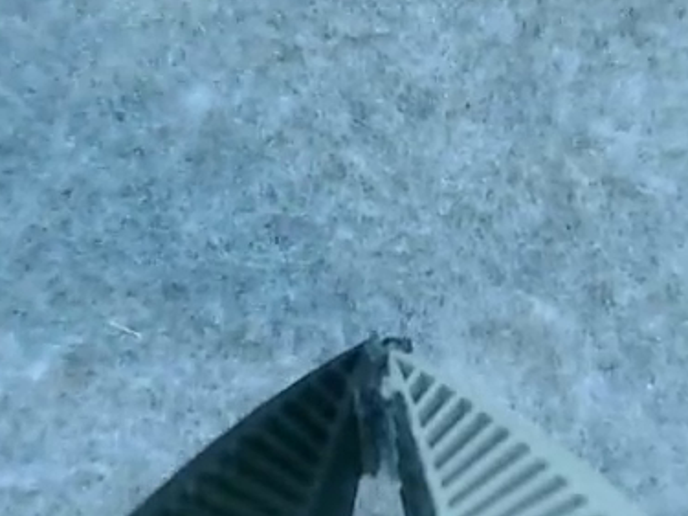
Input: What's the distance to the spot at pixel (410, 390) from the camera position in centimeters?
Output: Measured from the camera, the spot at pixel (410, 390) is 11.8 cm away.
Input: How far is the spot at pixel (534, 208) to the spot at pixel (410, 390) in centimeters?
Output: Between the spot at pixel (534, 208) and the spot at pixel (410, 390), the distance is 4.7 cm.
Input: How far away from the viewer does the spot at pixel (37, 184) sit in centimeters?
Output: The z-distance from the camera to the spot at pixel (37, 184) is 16.1 cm.
Input: Give me the range from the camera to the spot at pixel (265, 331). Give it in centimeters.
Output: The depth of the spot at pixel (265, 331) is 15.8 cm.
Input: What's the as-the-crow-flies distance from the spot at pixel (140, 74) to the spot at pixel (639, 215) in centimeters?
Output: The real-world distance between the spot at pixel (140, 74) and the spot at pixel (639, 215) is approximately 9.4 cm.
Input: How far back from the lens is the spot at pixel (140, 74) in centimeters?
Output: From the viewpoint of this photo, the spot at pixel (140, 74) is 15.6 cm away.
Input: Checking: how far is the spot at pixel (287, 65) from my camera right now in centimeters?
Output: The range from the camera to the spot at pixel (287, 65) is 15.1 cm.
